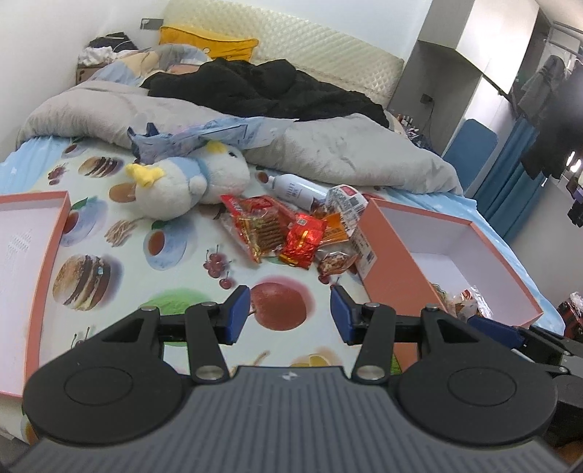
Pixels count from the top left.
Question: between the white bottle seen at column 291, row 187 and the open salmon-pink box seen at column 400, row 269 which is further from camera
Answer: The white bottle is further away.

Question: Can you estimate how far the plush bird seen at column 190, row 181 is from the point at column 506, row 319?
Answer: 69.0 centimetres or so.

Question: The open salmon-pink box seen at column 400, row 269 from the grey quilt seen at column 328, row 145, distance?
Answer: 49.1 centimetres

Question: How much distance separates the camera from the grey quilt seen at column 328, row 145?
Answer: It's 76.0 centimetres away.

